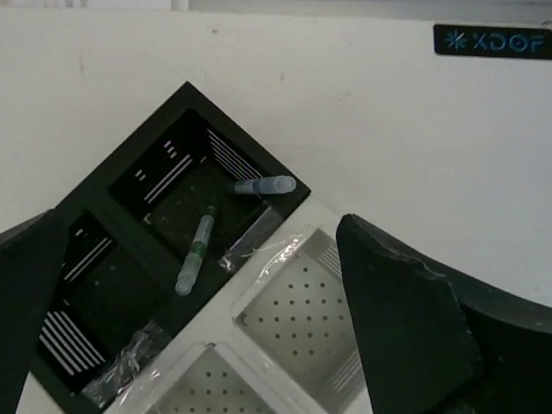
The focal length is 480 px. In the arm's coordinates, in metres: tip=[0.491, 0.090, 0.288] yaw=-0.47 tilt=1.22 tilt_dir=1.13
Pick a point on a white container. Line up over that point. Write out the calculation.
White container: at (232, 325)
Where the gripper would land: (228, 275)
Error right in the image ≈ 0.003 m
Error up in the image ≈ -0.028 m
Image right, in the arm's axes = (cos(yaw), sin(yaw)) = (cos(-0.47), sin(-0.47)) = (0.892, -0.453)
Image up, in the arm's axes = (-sin(yaw), cos(yaw)) = (0.453, 0.892)
Move = error right × image right + error up × image up = 0.003 × (0.892, -0.453) + (-0.028) × (0.453, 0.892) = (-0.010, -0.026) m
Target = tip + move = (0.491, 0.090) + (-0.010, -0.026) = (0.481, 0.064) m
Distance to move = √((-0.010)² + (-0.026)²) = 0.028 m
Lined up to begin with (within 0.02 m)? 0.028 ≥ 0.02, so no
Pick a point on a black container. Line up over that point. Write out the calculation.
Black container: at (122, 150)
Where the gripper would land: (228, 275)
Error right in the image ≈ -0.066 m
Error up in the image ≈ 0.077 m
Image right, in the arm's axes = (cos(yaw), sin(yaw)) = (cos(-0.47), sin(-0.47)) = (0.892, -0.453)
Image up, in the arm's axes = (-sin(yaw), cos(yaw)) = (0.453, 0.892)
Move = error right × image right + error up × image up = -0.066 × (0.892, -0.453) + 0.077 × (0.453, 0.892) = (-0.024, 0.099) m
Target = tip + move = (0.491, 0.090) + (-0.024, 0.099) = (0.467, 0.189) m
Distance to move = √((-0.024)² + 0.099²) = 0.102 m
Lined up to begin with (within 0.02 m)? 0.102 ≥ 0.02, so no
